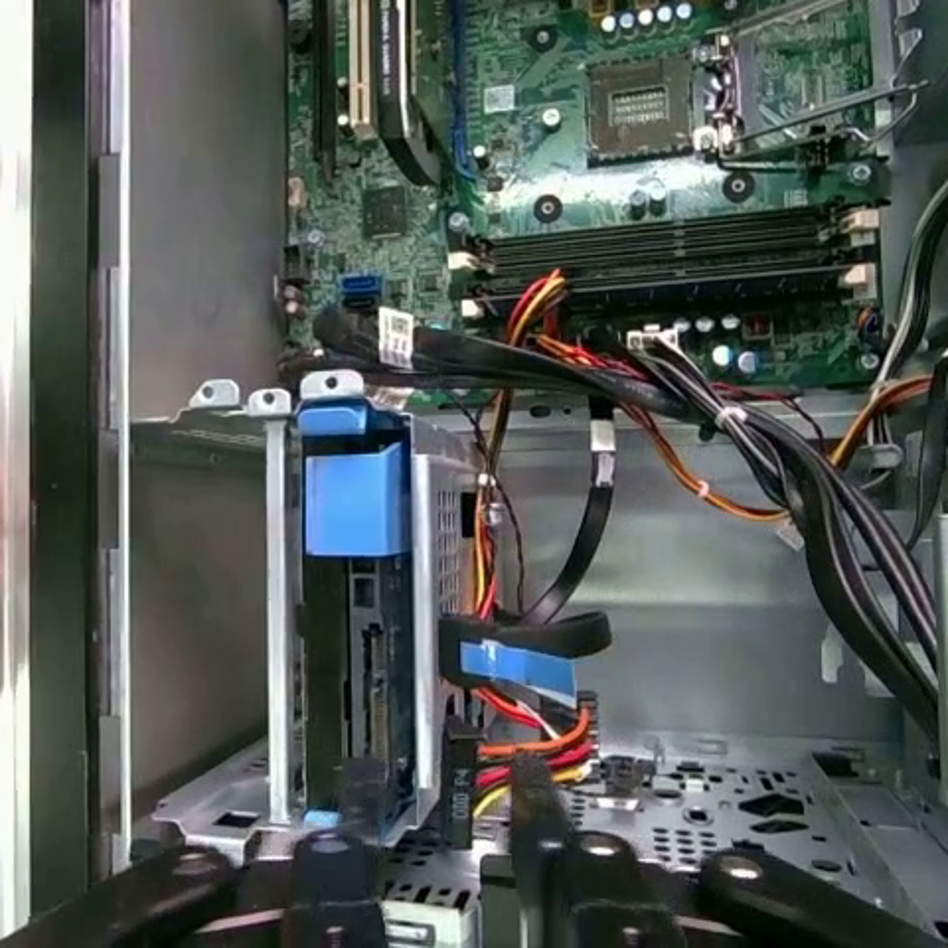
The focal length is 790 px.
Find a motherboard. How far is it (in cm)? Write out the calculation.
Location: (674, 157)
Edges: (289, 193), (885, 193)
Size in the image = 885 - 289 = 596 px
Actual size ≈ 24.5 cm
Depth = focal length × actual size / size in the image = 790 × 24.5 / 596 = 32.5 cm
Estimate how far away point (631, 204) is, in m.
0.32
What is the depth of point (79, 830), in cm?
20.3
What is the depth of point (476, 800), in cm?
16.7
